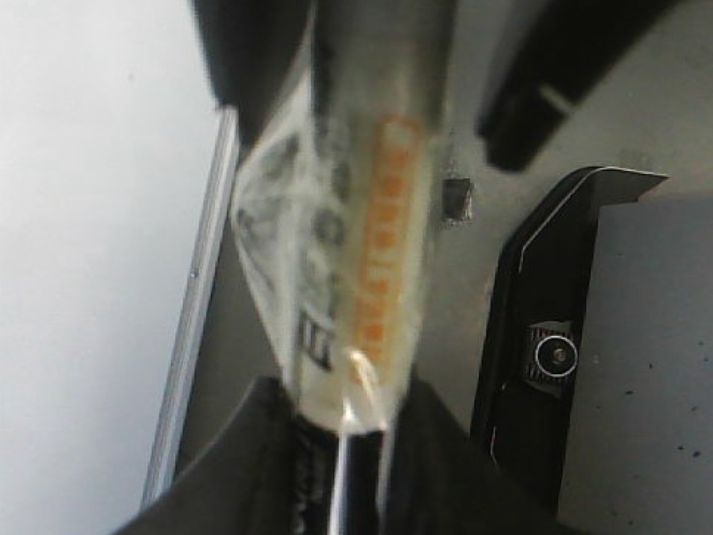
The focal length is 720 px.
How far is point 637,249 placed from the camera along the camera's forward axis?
76.2cm

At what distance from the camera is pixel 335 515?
10.3 centimetres

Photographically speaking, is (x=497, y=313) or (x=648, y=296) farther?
(x=497, y=313)

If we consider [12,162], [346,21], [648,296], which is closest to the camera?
[346,21]

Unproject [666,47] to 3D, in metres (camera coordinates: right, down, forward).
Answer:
(0.460, -0.326, 1.090)

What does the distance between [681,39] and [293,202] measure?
1162 mm

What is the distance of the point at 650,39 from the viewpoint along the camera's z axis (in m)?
1.094

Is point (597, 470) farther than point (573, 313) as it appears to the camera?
No

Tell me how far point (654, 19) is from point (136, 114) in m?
0.332

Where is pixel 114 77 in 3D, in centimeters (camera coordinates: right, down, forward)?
(-11.8, -9.3, 35.2)

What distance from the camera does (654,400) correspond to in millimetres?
679

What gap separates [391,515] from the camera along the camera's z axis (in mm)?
105

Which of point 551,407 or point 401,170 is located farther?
point 551,407

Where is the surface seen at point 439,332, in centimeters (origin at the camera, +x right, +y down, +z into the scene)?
(12.2, 9.5, 105.6)

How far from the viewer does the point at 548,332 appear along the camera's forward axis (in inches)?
34.77

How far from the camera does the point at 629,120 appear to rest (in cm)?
107.8

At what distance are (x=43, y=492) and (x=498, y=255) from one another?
0.811 m

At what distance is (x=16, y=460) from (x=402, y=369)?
0.293m

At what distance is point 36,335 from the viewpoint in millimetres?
331

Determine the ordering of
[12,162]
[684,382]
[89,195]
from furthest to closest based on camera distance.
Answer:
1. [684,382]
2. [89,195]
3. [12,162]

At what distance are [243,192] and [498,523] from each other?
2.11 inches

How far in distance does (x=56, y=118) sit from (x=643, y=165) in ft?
3.040

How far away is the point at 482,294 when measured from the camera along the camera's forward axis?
3.471 feet
